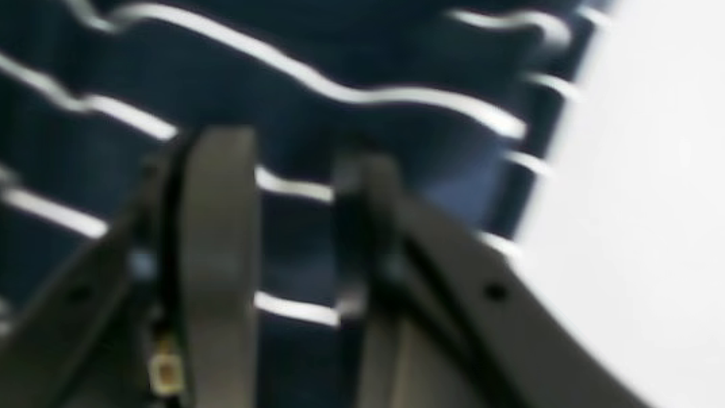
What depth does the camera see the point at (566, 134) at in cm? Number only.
23.1

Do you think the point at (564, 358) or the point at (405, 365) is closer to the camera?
point at (564, 358)

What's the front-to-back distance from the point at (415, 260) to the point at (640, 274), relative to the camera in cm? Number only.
13.0

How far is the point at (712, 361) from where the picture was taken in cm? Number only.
21.7

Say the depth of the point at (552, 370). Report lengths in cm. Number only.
7.2

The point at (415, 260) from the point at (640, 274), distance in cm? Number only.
14.9

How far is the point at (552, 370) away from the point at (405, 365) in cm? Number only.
2.6

